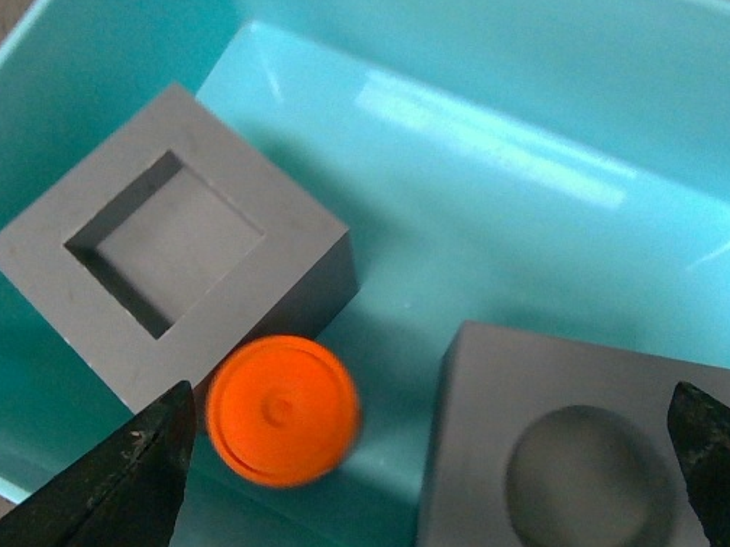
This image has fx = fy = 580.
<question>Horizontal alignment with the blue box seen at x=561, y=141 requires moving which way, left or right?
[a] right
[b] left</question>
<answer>[a]</answer>
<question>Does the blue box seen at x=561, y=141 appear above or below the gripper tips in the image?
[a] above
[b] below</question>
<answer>[a]</answer>
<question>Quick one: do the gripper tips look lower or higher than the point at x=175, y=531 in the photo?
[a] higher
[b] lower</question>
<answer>[a]</answer>
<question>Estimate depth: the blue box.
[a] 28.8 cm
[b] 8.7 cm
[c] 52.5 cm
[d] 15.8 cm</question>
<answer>[a]</answer>
